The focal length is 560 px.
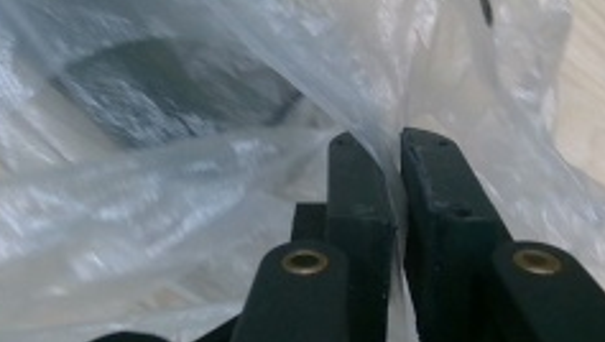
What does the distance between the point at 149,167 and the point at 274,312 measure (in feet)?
0.41

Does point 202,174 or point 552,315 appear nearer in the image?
point 552,315

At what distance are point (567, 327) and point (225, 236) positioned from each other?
4.84 inches

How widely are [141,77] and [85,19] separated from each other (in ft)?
0.09

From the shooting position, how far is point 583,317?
2.33 inches

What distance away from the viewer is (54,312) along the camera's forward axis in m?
0.17

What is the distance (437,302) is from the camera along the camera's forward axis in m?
0.08

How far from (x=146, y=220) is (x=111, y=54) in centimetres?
5.4

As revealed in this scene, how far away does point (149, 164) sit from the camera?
17.6 centimetres

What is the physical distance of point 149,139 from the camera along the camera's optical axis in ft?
0.59

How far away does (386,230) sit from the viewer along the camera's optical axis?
0.08 metres

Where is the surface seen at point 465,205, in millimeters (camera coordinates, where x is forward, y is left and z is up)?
(79, -24, -5)

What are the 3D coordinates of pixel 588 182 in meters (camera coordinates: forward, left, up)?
(0.196, -0.104, -0.004)

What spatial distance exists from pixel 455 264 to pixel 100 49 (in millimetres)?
143

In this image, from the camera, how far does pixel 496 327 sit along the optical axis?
71 mm

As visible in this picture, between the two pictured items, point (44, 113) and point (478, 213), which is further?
point (44, 113)

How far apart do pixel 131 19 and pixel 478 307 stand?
14.3 centimetres

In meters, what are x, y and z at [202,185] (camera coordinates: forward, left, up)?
(0.171, 0.030, -0.004)

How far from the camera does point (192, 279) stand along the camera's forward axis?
0.17m

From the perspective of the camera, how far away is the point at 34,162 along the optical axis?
18.1cm

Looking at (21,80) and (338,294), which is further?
(21,80)
